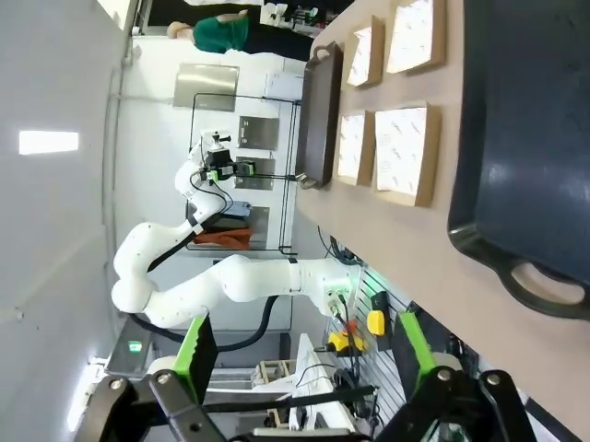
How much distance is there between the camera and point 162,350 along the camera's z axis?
4.218 meters

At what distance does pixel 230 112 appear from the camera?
13.349ft

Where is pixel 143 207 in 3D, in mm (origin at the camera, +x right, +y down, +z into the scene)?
(-2027, -275, 4023)

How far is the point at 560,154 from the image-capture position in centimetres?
22.6

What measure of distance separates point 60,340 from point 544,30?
3.458 m

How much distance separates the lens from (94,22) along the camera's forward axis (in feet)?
8.069

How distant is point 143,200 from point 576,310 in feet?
14.595

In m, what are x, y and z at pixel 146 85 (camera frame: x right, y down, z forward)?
(-1.993, -1.869, 3.763)

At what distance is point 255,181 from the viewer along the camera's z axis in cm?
430.8

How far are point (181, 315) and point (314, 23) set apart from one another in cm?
278.3

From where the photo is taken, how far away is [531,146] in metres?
0.260

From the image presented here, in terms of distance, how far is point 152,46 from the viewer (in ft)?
12.085

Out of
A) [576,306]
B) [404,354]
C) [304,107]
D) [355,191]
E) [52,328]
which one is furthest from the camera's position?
[52,328]

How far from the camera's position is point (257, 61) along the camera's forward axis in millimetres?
4015

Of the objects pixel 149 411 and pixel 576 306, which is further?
pixel 576 306

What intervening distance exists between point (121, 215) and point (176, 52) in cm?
228.5

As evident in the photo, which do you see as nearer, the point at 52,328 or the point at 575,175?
the point at 575,175
